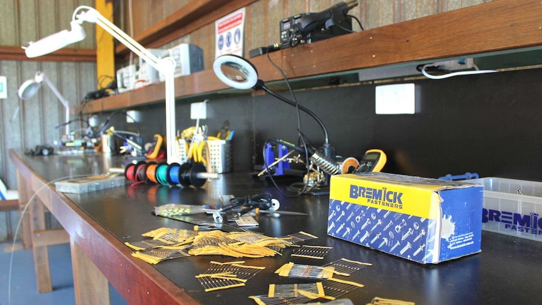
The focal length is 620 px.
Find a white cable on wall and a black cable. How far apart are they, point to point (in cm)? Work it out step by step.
White cable on wall: pixel (453, 73), depth ≈ 133.4 cm
Black cable: pixel (299, 129), depth ≈ 150.6 cm
Offset across the image ≈ 34.1 cm
Depth offset = 150.6 − 133.4 = 17.2 cm
Distance = √(offset across the image² + depth offset²) = √(34.1² + 17.2²) = 38.2 cm
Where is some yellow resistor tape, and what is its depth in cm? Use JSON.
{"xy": [224, 287], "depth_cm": 91.5}
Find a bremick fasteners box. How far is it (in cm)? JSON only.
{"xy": [407, 215], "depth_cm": 98.5}
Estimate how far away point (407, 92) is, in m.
1.455
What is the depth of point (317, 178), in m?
1.539
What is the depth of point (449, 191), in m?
0.971
